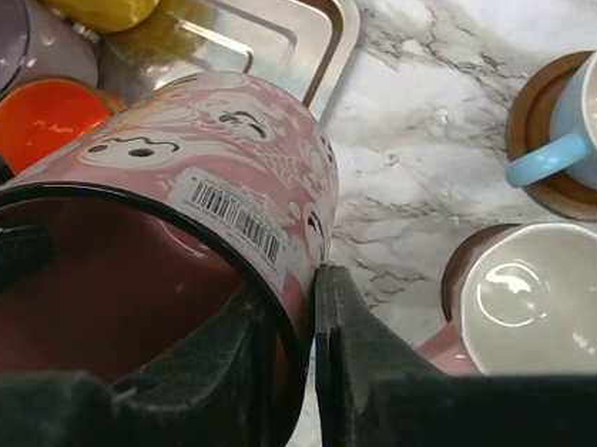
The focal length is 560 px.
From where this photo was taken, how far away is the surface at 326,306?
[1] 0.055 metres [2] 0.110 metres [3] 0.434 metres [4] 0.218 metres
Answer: [2]
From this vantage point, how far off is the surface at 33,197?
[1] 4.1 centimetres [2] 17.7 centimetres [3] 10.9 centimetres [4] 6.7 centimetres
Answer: [3]
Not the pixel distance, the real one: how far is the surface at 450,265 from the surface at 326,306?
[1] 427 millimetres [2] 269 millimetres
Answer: [2]
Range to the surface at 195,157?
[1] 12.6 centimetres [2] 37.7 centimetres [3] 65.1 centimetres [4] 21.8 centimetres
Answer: [1]
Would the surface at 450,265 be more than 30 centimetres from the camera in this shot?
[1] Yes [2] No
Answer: [1]
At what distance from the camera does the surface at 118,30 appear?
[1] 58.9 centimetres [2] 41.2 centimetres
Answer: [2]
